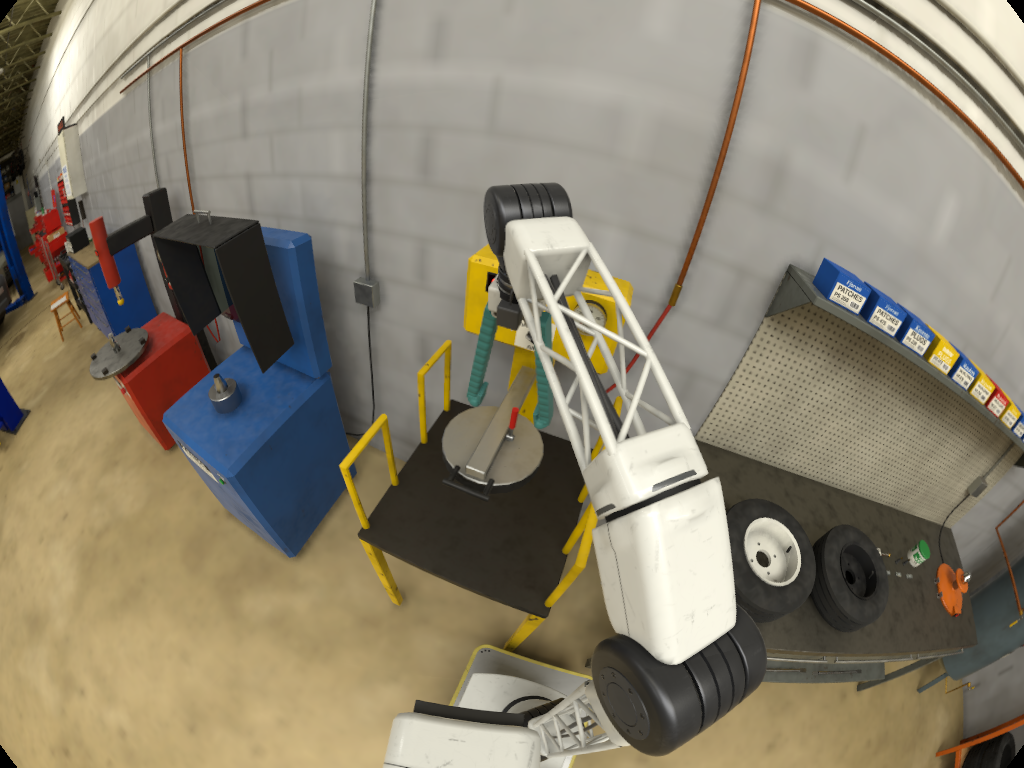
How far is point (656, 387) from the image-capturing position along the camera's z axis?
49.82 inches

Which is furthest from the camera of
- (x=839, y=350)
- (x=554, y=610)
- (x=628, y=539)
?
(x=554, y=610)

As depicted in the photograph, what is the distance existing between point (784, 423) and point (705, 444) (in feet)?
1.06

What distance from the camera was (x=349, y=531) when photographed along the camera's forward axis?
1751 millimetres

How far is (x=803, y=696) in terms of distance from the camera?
1131mm

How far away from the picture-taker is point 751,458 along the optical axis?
50.28 inches

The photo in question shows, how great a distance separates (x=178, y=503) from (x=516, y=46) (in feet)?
9.01

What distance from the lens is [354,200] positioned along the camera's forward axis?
1206 mm

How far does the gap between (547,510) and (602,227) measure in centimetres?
88.2

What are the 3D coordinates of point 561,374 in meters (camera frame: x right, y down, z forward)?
(0.182, -0.035, 1.377)

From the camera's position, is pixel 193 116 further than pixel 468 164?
Yes

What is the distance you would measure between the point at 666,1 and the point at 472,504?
155.5 centimetres

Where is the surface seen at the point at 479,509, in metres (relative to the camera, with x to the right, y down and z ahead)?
(-0.101, 0.391, 1.130)

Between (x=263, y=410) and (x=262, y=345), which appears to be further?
(x=263, y=410)

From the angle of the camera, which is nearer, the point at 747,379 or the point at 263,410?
the point at 747,379

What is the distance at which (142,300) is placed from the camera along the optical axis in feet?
7.37

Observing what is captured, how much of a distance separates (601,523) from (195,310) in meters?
2.22

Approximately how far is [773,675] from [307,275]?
2.66 meters

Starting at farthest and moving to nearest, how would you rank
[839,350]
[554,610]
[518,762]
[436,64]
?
[554,610] → [839,350] → [436,64] → [518,762]

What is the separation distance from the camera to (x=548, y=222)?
0.37 metres

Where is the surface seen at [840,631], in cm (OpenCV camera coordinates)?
(109.2, 82.3, 71.4)

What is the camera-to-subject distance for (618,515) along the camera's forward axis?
25.8cm

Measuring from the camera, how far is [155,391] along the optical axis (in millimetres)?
1612
